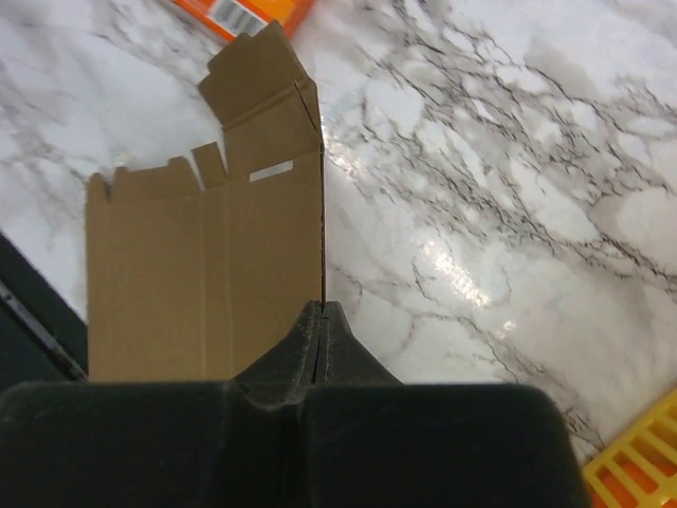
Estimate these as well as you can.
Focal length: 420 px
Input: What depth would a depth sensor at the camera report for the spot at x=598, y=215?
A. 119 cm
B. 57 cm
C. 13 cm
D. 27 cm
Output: D
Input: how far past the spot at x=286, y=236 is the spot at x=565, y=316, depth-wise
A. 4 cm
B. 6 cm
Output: A
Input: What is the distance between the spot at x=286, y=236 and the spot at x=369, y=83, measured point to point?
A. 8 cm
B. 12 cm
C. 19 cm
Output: B
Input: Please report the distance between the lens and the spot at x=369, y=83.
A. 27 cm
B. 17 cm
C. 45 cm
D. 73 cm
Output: A
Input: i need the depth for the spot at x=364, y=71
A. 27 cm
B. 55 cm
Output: A
